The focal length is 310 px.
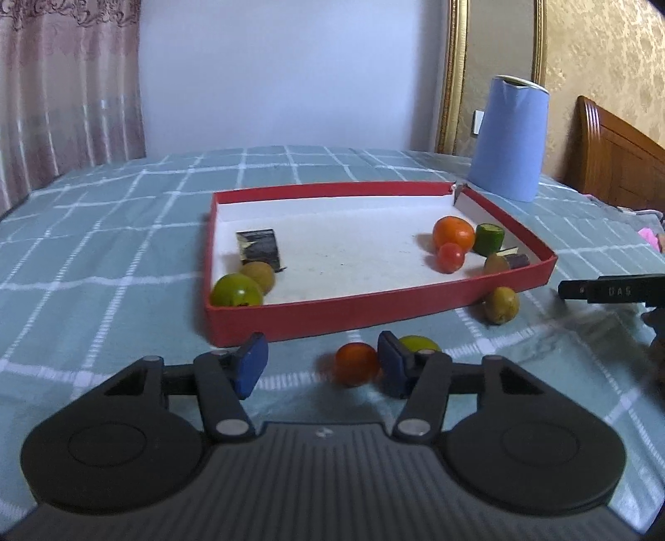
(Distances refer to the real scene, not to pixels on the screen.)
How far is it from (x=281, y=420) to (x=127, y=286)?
0.174m

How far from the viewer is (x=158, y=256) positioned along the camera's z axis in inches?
10.31

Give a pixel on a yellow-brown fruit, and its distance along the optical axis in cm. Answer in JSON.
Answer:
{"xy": [501, 306], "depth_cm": 20.2}

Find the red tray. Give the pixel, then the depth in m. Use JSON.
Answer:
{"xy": [416, 306], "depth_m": 0.205}

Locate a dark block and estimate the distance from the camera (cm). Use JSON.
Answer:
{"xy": [260, 248], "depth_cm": 22.8}

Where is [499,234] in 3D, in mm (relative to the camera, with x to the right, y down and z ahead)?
(178, -29, 280)

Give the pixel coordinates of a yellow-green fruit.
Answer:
[420, 343]

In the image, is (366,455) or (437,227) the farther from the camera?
(437,227)

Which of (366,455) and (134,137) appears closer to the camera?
(366,455)

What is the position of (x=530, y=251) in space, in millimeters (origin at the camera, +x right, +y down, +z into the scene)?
(223, -13, 283)

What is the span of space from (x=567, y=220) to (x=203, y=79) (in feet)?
4.106

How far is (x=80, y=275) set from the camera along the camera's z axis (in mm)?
224

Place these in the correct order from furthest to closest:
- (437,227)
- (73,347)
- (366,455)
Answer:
(437,227), (73,347), (366,455)

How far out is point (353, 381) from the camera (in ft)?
0.502

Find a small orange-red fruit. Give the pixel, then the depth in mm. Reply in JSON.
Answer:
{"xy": [356, 364], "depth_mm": 150}

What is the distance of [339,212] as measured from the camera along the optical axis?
0.354 metres

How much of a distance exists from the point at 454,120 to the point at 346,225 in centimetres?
87.3

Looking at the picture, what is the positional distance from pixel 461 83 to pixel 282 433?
1140 millimetres

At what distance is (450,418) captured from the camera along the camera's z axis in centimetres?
13.8

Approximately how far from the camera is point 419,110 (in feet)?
3.369

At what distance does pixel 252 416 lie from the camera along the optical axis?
0.142m

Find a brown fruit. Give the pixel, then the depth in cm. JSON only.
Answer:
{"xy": [260, 275], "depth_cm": 21.1}

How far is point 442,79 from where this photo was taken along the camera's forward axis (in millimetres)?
901
